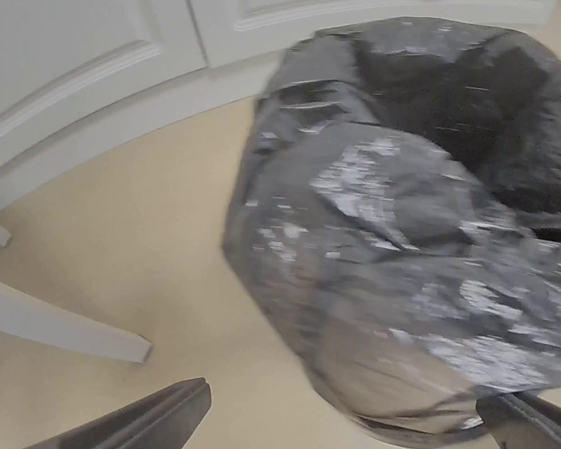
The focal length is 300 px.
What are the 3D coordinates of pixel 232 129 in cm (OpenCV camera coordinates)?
(-8.0, -15.3, 47.4)

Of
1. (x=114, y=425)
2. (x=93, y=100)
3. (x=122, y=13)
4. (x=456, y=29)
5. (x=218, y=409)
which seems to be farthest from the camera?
(x=93, y=100)

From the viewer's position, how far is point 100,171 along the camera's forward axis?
0.473 metres

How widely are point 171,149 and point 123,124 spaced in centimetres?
9.5

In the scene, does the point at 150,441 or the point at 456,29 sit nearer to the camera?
the point at 150,441

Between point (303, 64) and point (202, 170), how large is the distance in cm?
32.9

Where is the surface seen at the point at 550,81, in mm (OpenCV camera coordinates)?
(170, -98, 131)

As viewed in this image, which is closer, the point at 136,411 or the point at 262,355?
the point at 136,411

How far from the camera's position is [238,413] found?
0.276m

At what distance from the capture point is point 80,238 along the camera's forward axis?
0.416m

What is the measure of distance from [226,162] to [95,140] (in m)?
0.239

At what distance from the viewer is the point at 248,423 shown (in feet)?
0.884

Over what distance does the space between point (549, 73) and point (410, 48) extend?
0.097 meters

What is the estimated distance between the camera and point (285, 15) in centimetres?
38.8

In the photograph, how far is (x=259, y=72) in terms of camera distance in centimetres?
46.8

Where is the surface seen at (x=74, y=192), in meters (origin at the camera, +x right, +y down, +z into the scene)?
(-0.350, -0.056, 0.462)

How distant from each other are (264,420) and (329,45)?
0.324 metres

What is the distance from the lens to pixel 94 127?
443mm

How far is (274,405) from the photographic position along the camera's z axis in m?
0.275

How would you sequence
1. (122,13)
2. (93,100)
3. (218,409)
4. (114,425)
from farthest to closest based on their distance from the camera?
(93,100), (122,13), (218,409), (114,425)

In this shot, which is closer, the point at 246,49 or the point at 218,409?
the point at 218,409

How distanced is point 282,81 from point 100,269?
380 mm

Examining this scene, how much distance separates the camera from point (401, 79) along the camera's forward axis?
0.173m
